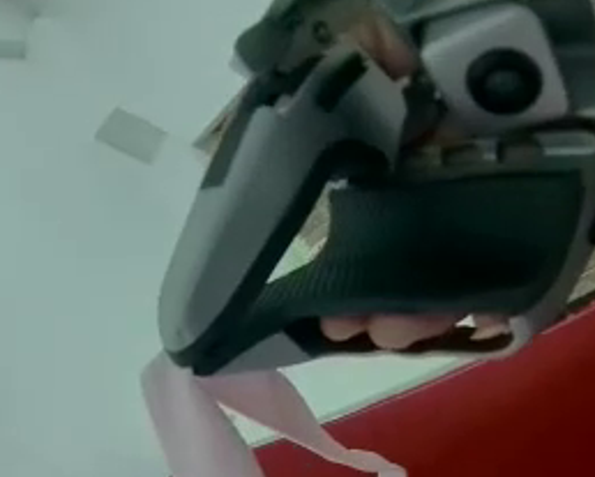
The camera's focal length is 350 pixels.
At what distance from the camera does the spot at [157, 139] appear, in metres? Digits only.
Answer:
1.20
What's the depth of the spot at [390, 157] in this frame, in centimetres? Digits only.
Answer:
11
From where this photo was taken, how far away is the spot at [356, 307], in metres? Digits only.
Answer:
0.10
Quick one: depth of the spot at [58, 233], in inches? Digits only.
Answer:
30
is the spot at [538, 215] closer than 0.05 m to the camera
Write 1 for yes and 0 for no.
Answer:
0
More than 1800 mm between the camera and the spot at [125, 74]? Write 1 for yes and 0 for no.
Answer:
0
